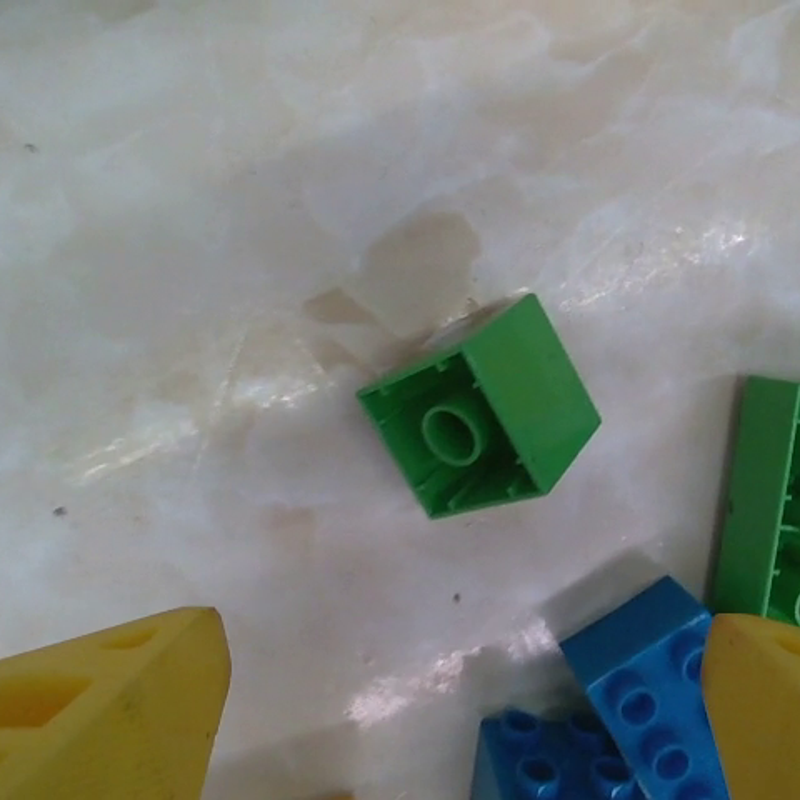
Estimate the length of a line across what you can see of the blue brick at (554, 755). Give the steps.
Real span ~ 3.1 cm
Edges: (477, 755), (617, 755)
Apparent span = 617 - 477 = 140 px
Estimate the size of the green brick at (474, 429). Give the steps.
Real span ~ 4.2 cm
Edges: (402, 471), (575, 371)
Apparent span = sqrt((575 - 402)**2 + (471 - 371)**2) = 200 px
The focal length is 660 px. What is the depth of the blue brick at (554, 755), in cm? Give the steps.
Distance from the camera = focal length * real span / apparent span = 660 * 3.1 / 140 = 14.6 cm
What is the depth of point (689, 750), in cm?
13.8
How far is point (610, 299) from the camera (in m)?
0.148
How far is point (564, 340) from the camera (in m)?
0.148
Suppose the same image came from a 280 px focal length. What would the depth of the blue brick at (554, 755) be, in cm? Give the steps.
Distance from the camera = focal length * real span / apparent span = 280 * 3.1 / 140 = 6.2 cm
